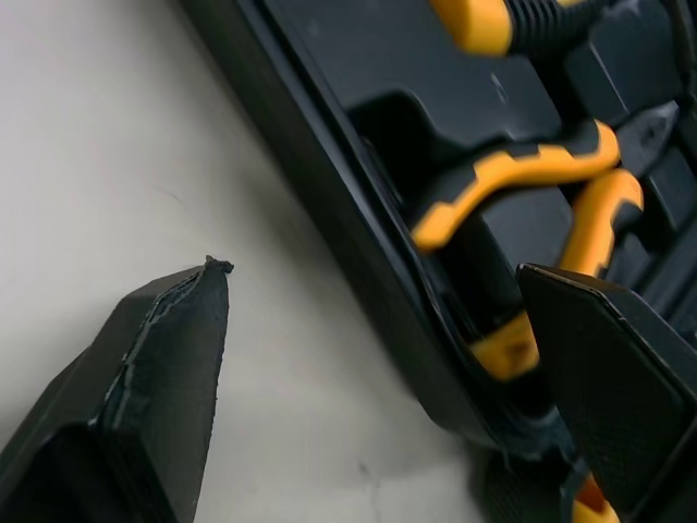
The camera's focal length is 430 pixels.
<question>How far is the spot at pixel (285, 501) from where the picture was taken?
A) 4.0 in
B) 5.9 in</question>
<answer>A)</answer>
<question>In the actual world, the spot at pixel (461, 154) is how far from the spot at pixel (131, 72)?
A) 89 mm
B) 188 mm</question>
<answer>A)</answer>
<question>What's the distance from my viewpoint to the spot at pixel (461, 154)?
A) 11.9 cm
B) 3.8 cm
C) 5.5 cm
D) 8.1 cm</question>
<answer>A)</answer>
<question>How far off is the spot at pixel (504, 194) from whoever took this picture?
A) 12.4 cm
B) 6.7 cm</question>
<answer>A)</answer>
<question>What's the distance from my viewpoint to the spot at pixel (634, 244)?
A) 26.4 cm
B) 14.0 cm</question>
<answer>B)</answer>
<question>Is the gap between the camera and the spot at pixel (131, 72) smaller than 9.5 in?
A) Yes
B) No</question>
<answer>A)</answer>
